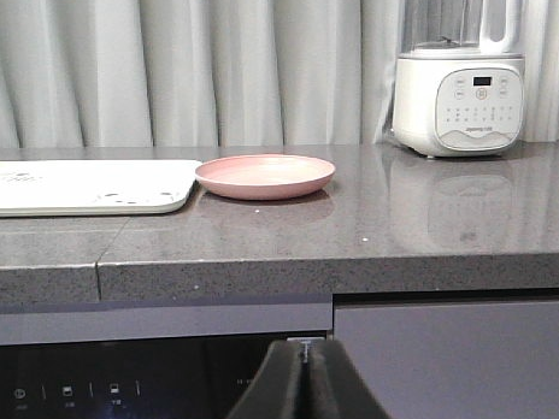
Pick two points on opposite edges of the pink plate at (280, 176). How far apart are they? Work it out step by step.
Real size ≈ 17.9 cm
Endpoints: (196, 176), (330, 176)
Size in the image = 330 - 196 = 134 px
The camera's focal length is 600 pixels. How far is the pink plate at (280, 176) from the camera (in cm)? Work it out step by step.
Distance = focal length · real size / size in the image = 600 · 17.9 / 134 = 80.1 cm
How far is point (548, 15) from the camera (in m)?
1.139
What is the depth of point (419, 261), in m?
0.591
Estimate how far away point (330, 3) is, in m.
1.113
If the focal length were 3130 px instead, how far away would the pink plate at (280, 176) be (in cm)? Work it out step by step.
Distance = focal length · real size / size in the image = 3130 · 17.9 / 134 = 418.1 cm
